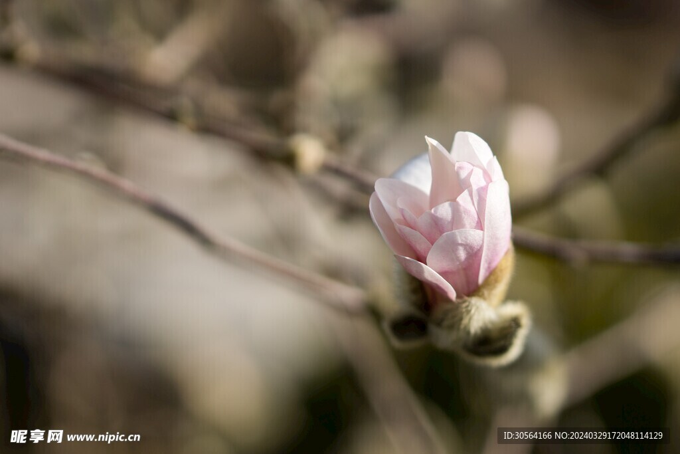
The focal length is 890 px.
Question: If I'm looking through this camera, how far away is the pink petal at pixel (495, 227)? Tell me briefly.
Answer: About 20.2 cm.

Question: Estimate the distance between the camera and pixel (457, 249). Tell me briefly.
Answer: Depth: 20.3 cm.

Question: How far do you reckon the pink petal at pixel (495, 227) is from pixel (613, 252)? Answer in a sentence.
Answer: That's roughly 10.6 cm.

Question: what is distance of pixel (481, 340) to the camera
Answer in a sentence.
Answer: Pixel (481, 340) sits about 22.8 cm away.

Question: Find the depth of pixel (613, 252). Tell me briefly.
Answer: Looks like 29.3 cm.

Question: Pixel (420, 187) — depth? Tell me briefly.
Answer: Around 21.5 cm.

